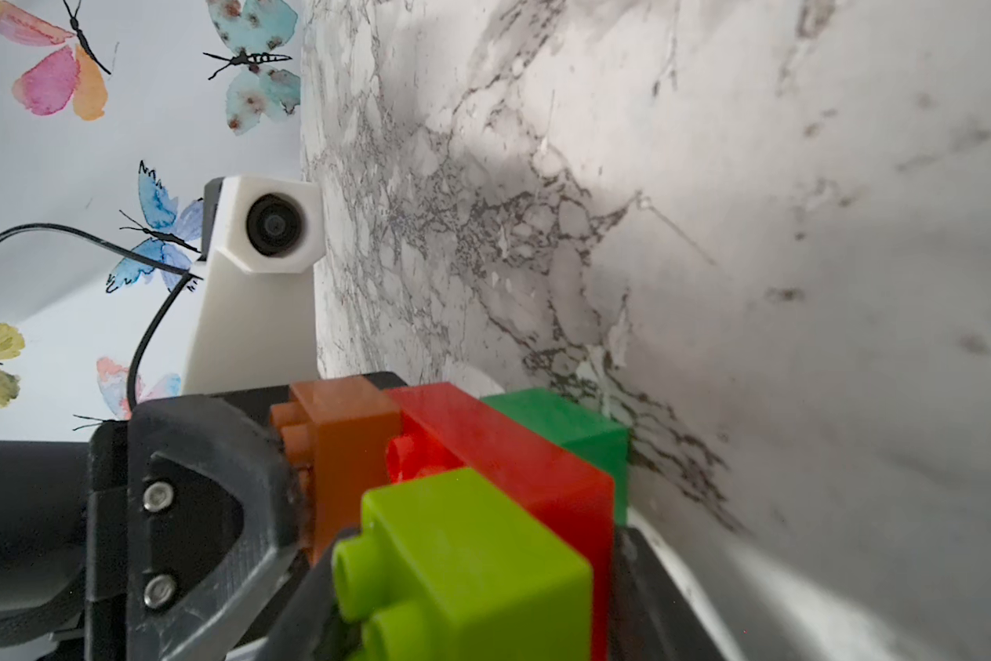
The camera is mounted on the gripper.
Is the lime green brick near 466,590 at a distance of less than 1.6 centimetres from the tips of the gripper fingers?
no

